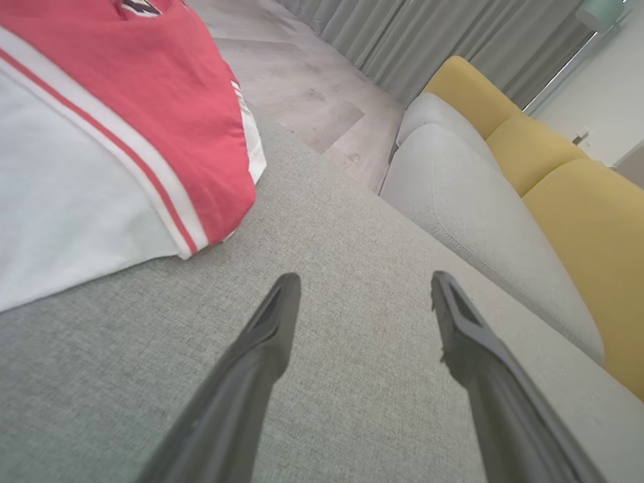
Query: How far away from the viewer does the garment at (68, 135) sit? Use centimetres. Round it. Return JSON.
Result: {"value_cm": 16}
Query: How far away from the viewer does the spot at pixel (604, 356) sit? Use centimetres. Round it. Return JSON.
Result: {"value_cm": 68}
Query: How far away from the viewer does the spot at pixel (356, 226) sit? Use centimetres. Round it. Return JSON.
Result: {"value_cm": 31}
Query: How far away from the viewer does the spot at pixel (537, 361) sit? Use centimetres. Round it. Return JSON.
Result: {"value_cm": 31}
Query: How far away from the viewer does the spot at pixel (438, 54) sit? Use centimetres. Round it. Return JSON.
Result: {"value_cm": 309}
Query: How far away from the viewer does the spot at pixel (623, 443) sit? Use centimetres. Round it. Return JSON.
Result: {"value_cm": 29}
